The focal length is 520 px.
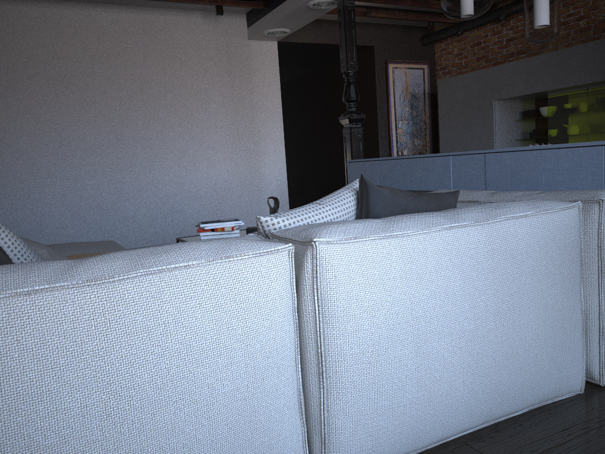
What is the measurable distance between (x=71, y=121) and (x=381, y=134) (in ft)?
13.5

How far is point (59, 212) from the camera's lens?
5719mm

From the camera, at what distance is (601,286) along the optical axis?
1.78m

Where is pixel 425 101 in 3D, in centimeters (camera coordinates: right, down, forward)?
(183, -192, 781)

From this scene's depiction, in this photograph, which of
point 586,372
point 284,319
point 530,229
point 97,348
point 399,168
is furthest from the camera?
point 399,168

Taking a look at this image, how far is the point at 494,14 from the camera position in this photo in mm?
6511

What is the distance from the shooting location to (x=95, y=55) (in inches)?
227

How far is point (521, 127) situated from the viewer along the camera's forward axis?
6.39m

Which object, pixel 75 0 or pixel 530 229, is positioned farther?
pixel 75 0

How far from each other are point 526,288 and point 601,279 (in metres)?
0.41

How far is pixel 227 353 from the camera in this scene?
1.14 meters

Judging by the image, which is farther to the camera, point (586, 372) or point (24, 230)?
point (24, 230)

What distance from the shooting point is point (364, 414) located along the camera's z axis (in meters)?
1.33

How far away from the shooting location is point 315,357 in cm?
131

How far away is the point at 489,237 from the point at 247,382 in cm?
81

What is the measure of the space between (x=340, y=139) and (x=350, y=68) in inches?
137

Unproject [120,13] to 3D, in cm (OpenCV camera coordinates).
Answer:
(-202, -242, 584)

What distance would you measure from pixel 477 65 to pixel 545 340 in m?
6.39

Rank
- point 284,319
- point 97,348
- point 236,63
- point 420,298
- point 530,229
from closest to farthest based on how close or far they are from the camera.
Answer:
point 97,348 < point 284,319 < point 420,298 < point 530,229 < point 236,63

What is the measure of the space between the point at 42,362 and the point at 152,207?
5366 millimetres

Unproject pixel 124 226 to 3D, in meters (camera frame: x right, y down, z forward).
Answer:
(-2.05, -0.04, 6.04)

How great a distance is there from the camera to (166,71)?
20.1ft

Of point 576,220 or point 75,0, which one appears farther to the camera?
point 75,0
